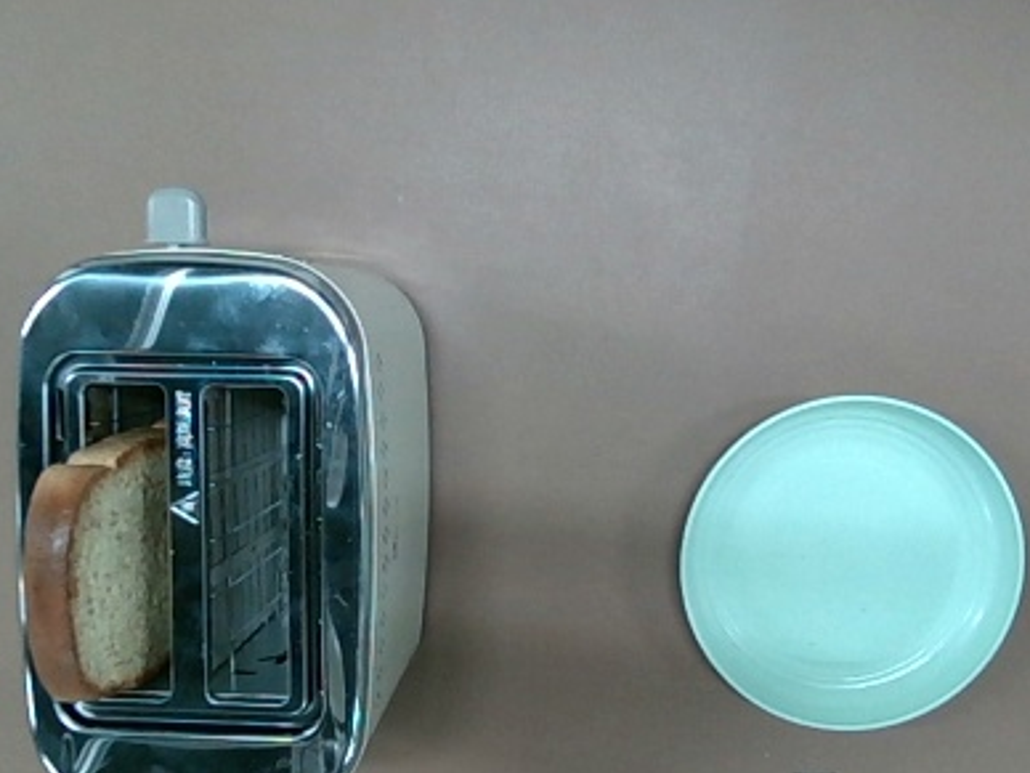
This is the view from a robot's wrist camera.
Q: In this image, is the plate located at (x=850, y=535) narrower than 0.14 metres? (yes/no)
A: no
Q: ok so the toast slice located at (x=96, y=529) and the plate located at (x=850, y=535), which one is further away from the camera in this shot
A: the plate
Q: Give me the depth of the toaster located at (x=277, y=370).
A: 0.429 metres
